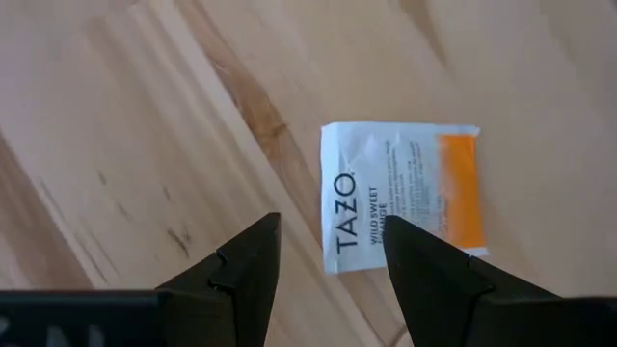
What's the distance to the point at (364, 25) from the camera position?
A. 166 mm
B. 104 mm
A
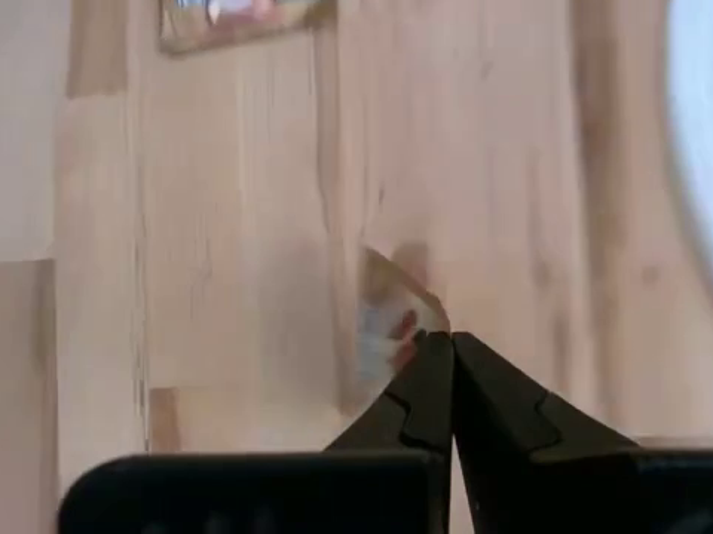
What's the distance to the point at (345, 424) from the camera position?
A. 355 mm
B. 189 mm
C. 669 mm
D. 100 mm
B
